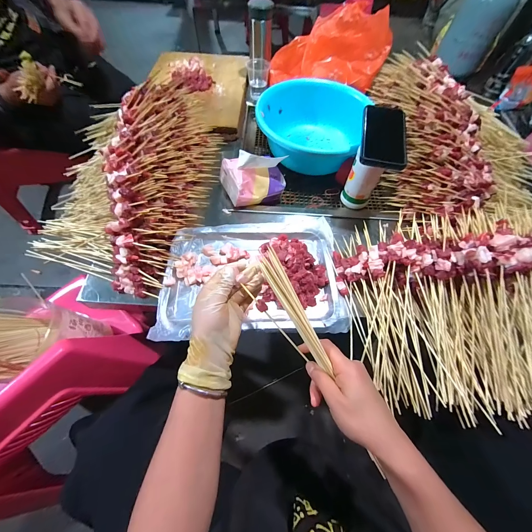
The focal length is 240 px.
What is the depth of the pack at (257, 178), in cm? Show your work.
Endpoints: (220, 180), (285, 181)
True span ≈ 13.9 cm
Span in pixels = √((285 − 220)² + (181 − 180)²) = 65 px
Distance from the camera = focal length × true span / span in pixels = 240 × 13.9 / 65 = 51.3 cm
